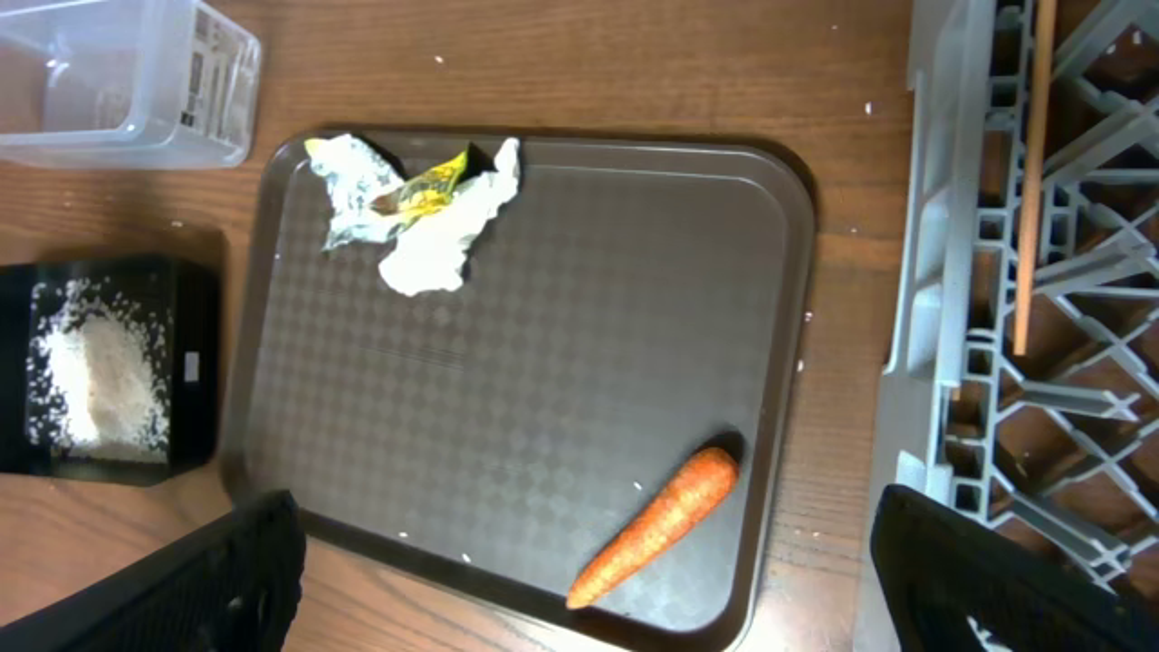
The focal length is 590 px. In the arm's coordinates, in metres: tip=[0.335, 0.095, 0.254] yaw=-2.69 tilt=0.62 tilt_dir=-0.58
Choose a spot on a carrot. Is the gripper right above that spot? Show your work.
Carrot: at (701, 482)
Spot straight below the gripper: (733, 423)
Error right in the picture ≈ -0.015 m
Error up in the picture ≈ -0.031 m
Picture right, in the arm's axes = (cos(yaw), sin(yaw)) = (cos(-2.69), sin(-2.69)) = (-0.900, -0.436)
Picture up, in the arm's axes = (-sin(yaw), cos(yaw)) = (0.436, -0.900)
Move = error right × picture right + error up × picture up = -0.015 × (-0.900, -0.436) + (-0.031) × (0.436, -0.900) = (0.000, 0.034) m
New position = tip + move = (0.335, 0.095) + (0.000, 0.034) = (0.335, 0.129) m
Length of the move = √(0.000² + 0.034²) = 0.034 m
Lined up (within 0.02 m)? 0.034 ≥ 0.02, so no
